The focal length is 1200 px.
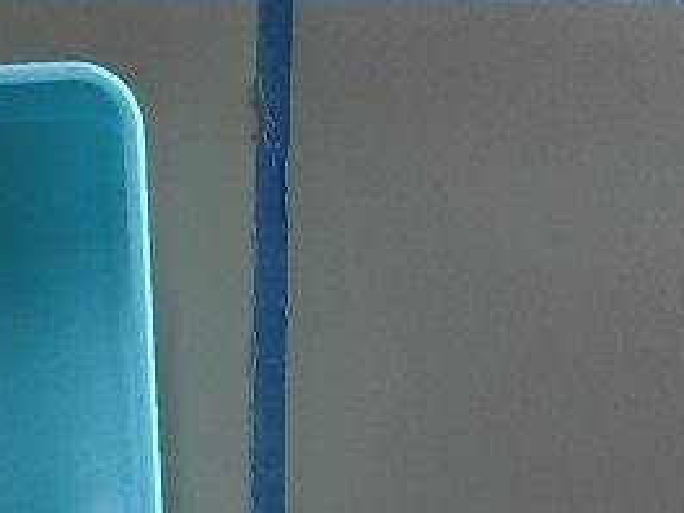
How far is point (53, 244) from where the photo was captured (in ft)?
1.16

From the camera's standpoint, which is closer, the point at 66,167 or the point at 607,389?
the point at 66,167

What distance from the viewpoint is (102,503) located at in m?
0.36

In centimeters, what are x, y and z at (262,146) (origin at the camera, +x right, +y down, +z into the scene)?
(-2.4, -3.3, 35.8)

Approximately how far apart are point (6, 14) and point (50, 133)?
1.50 inches

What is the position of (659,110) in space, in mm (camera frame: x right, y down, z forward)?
(95, -44, 369)

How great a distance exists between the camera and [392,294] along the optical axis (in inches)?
14.45

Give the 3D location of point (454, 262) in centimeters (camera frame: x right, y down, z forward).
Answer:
(3.4, 0.2, 36.8)

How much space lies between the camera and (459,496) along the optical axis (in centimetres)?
37.6

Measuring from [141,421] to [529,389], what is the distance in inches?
4.66

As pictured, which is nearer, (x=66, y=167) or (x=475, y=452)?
(x=66, y=167)

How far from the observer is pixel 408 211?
36.5 centimetres

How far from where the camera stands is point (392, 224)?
365 millimetres

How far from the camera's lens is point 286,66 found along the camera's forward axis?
14.03 inches

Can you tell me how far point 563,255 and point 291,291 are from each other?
8.3cm

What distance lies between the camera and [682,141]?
371 mm

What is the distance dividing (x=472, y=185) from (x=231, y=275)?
0.08 meters

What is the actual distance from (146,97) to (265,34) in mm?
40

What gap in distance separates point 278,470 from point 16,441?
8.0 centimetres

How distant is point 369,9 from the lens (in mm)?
357
